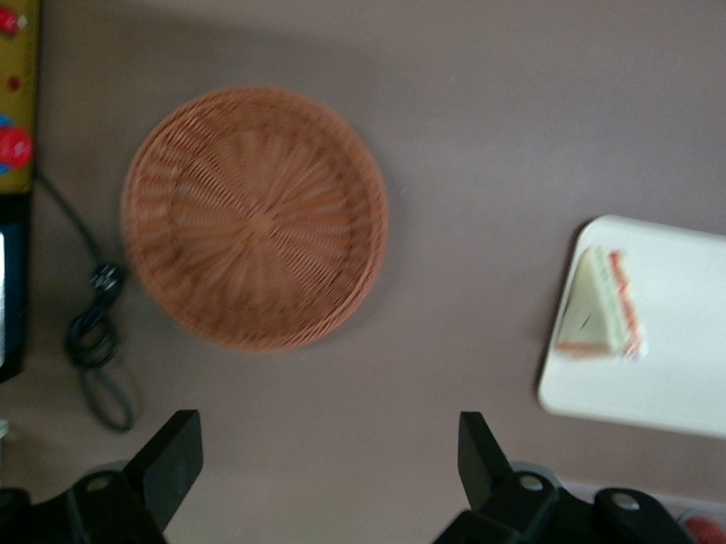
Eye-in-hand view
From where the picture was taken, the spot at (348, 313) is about 0.512 m away.
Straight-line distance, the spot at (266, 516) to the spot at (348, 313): 0.334 m.
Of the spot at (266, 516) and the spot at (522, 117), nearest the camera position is the spot at (522, 117).
